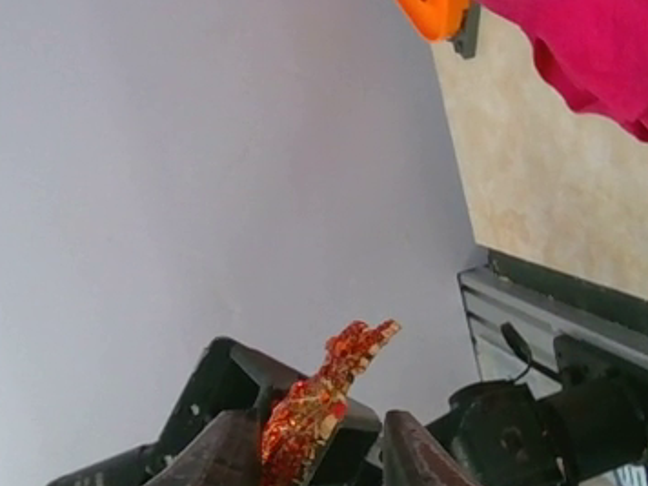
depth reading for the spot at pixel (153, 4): 723 millimeters
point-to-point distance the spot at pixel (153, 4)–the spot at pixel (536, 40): 379 millimeters
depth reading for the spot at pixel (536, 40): 484 millimeters
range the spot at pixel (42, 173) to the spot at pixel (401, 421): 654 millimeters
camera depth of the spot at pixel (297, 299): 788 millimeters
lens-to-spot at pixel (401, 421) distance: 129 millimeters
